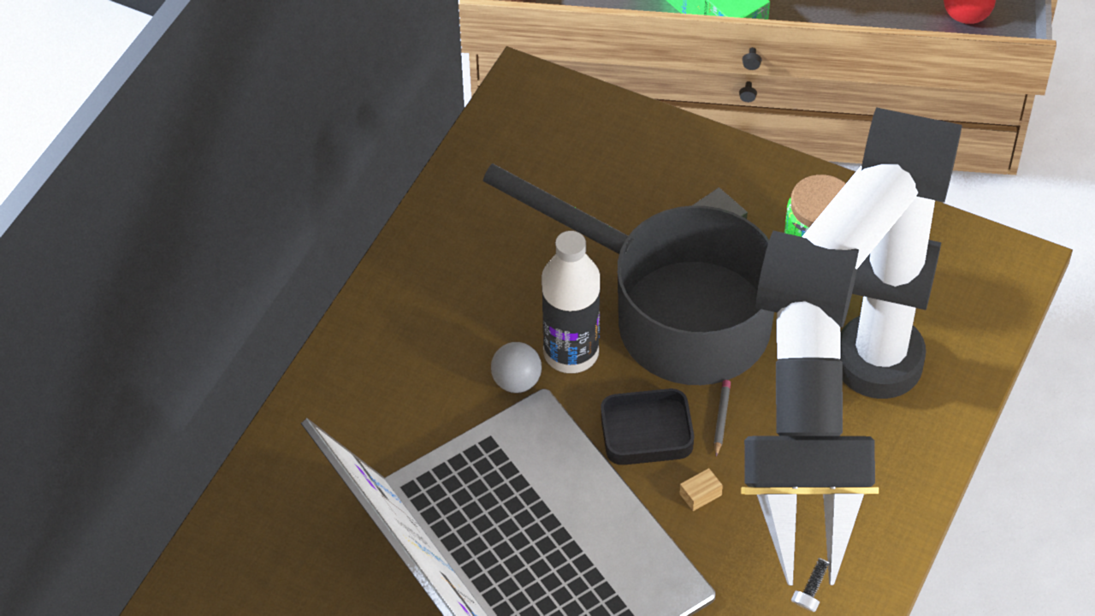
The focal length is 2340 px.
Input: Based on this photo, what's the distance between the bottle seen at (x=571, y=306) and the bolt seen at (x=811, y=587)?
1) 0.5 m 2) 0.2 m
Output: 1
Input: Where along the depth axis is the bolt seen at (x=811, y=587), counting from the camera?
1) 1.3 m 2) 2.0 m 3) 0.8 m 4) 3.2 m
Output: 2
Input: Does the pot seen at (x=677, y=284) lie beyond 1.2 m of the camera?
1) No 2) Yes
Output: 2
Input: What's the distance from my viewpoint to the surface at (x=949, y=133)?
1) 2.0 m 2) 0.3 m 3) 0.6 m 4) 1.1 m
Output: 1
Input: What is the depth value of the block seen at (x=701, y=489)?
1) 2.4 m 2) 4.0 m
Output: 1
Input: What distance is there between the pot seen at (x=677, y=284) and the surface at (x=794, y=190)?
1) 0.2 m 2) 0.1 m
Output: 1
